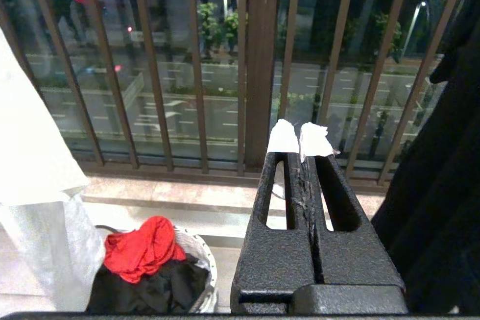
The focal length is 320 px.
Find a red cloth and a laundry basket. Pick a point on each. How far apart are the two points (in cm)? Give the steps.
Red cloth: pixel (141, 248), depth ≈ 84.0 cm
Laundry basket: pixel (203, 261), depth ≈ 84.3 cm
Gap across the image ≈ 16.6 cm
Depth gap = 84.3 - 84.0 = 0.3 cm
Total distance = √(gap across the image² + depth gap²) = √(16.6² + 0.3²) = 16.6 cm
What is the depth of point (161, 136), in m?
1.08
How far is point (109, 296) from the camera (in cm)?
78.7
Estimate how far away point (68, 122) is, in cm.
107.8
